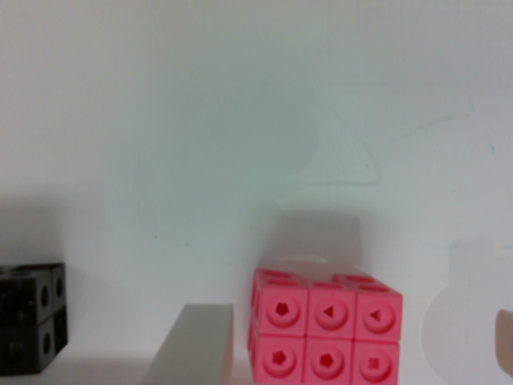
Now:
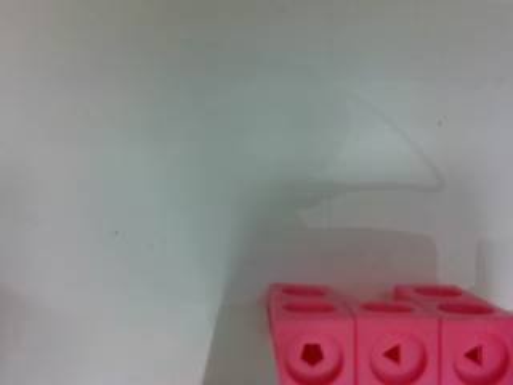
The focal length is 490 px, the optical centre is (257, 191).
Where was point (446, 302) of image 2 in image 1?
[360, 283]
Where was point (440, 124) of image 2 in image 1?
[365, 168]
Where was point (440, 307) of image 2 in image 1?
[358, 286]
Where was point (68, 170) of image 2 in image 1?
[124, 198]
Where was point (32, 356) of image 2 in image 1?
[100, 317]
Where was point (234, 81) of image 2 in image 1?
[231, 140]
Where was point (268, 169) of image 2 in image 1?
[253, 197]
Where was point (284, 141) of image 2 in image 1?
[263, 180]
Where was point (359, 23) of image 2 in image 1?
[313, 103]
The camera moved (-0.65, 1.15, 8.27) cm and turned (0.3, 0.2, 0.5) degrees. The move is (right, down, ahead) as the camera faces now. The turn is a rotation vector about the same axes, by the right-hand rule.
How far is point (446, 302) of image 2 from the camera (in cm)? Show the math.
Same point in image 1: (360, 283)
Lens distortion: small
With the camera's turn undone = (360, 283) rotated by (-0.3, -0.2, -0.5) degrees = (359, 285)
Parallax in x = 359 - 446 = -87 px
Pixels from centre = 359 - 257 = 102 px
Depth = (focal length · move right - pixels from centre · move ahead) / parallax = (490 · (-0.65) - 102 · 8.27) / (-87) = (-318.5 - 843.54) / (-87) = -1162.04 / (-87) = 13.4 cm
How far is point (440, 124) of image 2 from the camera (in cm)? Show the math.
Same point in image 1: (365, 168)
Lens distortion: small
With the camera's turn undone = (365, 168) rotated by (-0.3, -0.2, -0.5) degrees = (363, 170)
Parallax in x = 363 - 440 = -77 px
Pixels from centre = 363 - 257 = 106 px
Depth = (focal length · move right - pixels from centre · move ahead) / parallax = (490 · (-0.65) - 106 · 8.27) / (-77) = (-318.5 - 876.62) / (-77) = -1195.12 / (-77) = 15.5 cm
